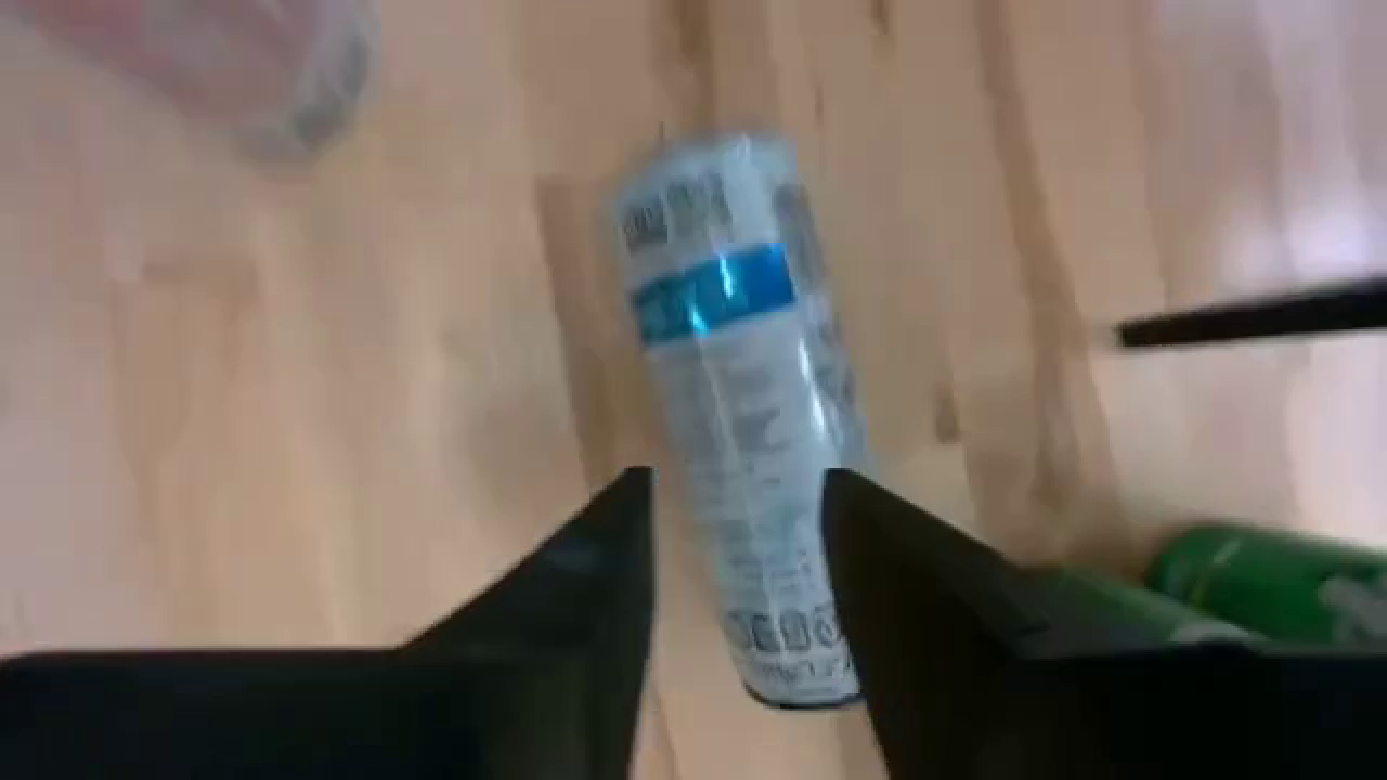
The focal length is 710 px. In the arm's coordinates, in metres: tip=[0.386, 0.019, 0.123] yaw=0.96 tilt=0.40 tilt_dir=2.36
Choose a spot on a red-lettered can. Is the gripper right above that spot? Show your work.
Red-lettered can: pixel (256, 63)
Where the gripper would land: (694, 452)
Gap right in the picture ~ -0.110 m
Gap up in the picture ~ 0.095 m
Picture right, in the arm's axes = (cos(yaw), sin(yaw)) = (cos(0.96), sin(0.96)) = (0.574, 0.819)
Picture up, in the arm's axes = (-sin(yaw), cos(yaw)) = (-0.819, 0.574)
Move = gap right * picture right + gap up * picture up = -0.110 * (0.574, 0.819) + 0.095 * (-0.819, 0.574) = (-0.141, -0.036) m
Goal = tip + move = (0.386, 0.019) + (-0.141, -0.036) = (0.245, -0.017) m
Length of the move = sqrt((-0.141)**2 + (-0.036)**2) = 0.146 m
Lined up (within 0.02 m)? 0.146 >= 0.02, so no
